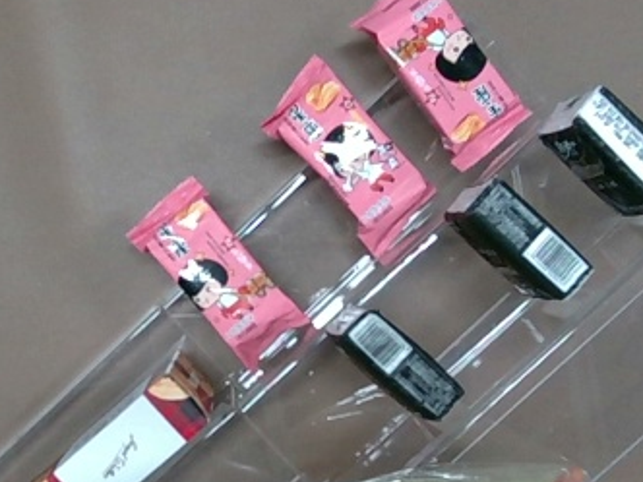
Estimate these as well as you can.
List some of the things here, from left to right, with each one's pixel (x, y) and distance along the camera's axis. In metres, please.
pink snack packet: [206, 258], 0.478 m
pink snack packet: [316, 117], 0.466 m
small black box: [376, 345], 0.405 m
small black box: [502, 227], 0.397 m

